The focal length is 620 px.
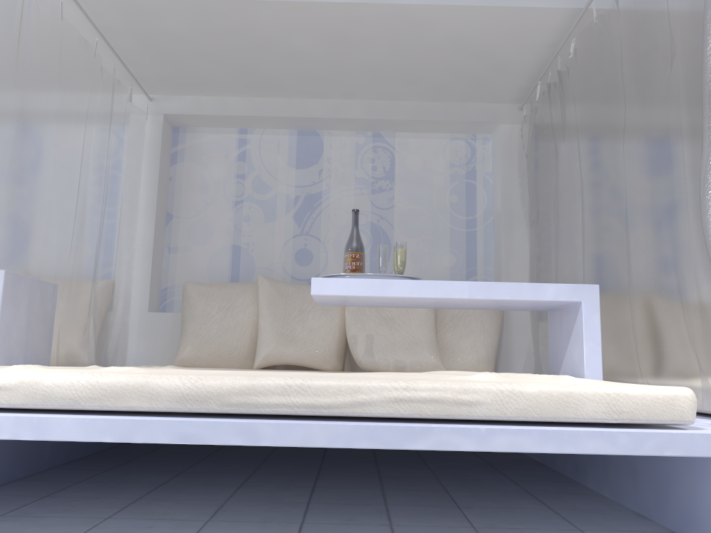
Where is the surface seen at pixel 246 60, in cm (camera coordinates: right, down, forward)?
(-57, -108, 323)

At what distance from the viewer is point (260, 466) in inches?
103

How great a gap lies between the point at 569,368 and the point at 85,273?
2.14 meters

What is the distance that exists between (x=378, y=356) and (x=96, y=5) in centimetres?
211

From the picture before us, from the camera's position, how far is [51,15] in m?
2.46

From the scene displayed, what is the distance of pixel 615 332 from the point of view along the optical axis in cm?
228

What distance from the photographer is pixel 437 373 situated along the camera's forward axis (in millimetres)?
2024

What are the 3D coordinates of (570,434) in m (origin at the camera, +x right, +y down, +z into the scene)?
(0.49, 0.39, 1.41)

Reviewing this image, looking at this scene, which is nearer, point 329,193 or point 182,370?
point 182,370

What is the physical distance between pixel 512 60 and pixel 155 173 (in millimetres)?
2085

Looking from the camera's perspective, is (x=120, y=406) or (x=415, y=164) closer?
(x=120, y=406)

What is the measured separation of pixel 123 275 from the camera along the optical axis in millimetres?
3331

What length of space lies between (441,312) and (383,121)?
1204 mm

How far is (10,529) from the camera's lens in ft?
5.10

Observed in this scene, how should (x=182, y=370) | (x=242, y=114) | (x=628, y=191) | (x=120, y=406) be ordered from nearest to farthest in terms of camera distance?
(x=120, y=406) → (x=182, y=370) → (x=628, y=191) → (x=242, y=114)

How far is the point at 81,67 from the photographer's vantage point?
2762 mm

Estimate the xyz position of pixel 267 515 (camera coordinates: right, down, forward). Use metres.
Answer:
(-0.25, 0.72, 1.76)

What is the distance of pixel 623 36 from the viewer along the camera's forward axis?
2204 mm

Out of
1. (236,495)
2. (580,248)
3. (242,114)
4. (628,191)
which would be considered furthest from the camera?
(242,114)

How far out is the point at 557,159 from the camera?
301 cm

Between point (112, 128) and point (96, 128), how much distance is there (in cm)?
14

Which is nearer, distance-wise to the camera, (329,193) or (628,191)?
(628,191)

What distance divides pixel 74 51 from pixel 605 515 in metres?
2.73
